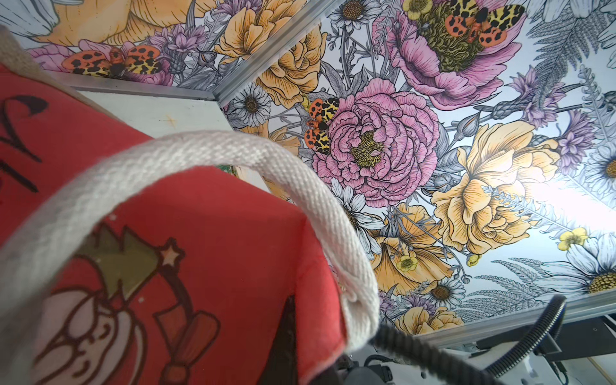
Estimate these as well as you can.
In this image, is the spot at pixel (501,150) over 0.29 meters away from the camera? yes
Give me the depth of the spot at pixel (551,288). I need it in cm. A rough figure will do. approximately 64 centimeters
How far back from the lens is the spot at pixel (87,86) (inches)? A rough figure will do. approximately 13 inches
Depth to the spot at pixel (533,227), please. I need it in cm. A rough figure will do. approximately 61 centimeters
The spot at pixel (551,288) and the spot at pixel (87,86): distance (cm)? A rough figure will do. approximately 121 centimeters
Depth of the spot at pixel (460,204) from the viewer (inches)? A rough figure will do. approximately 25 inches
